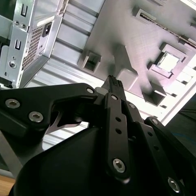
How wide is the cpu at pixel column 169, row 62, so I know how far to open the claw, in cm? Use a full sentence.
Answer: For the cpu at pixel column 169, row 62, the width is 3.5 cm.
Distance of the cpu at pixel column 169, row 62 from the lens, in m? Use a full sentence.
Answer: From where the picture was taken, the cpu at pixel column 169, row 62 is about 0.341 m away.
